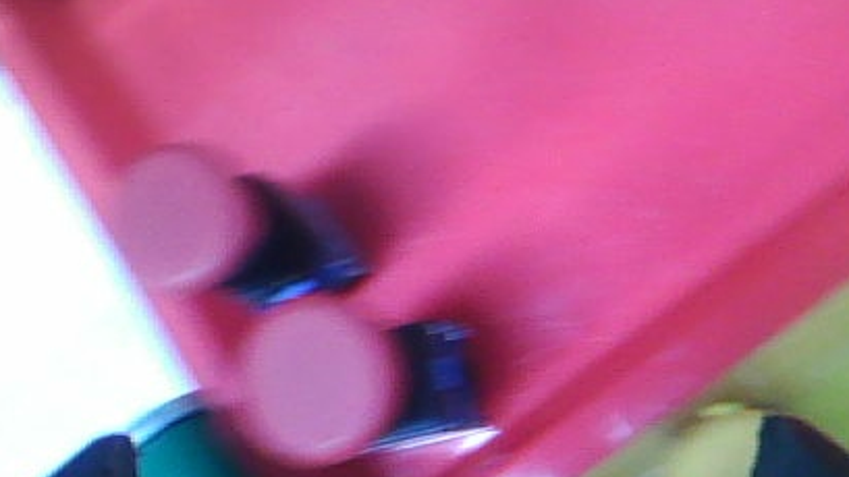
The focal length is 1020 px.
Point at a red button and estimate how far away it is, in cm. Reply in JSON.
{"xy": [324, 374], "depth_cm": 22.3}
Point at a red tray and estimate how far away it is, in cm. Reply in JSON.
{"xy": [627, 40], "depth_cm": 29.7}
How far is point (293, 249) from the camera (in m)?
0.274
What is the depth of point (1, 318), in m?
0.346
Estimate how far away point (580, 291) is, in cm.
28.7
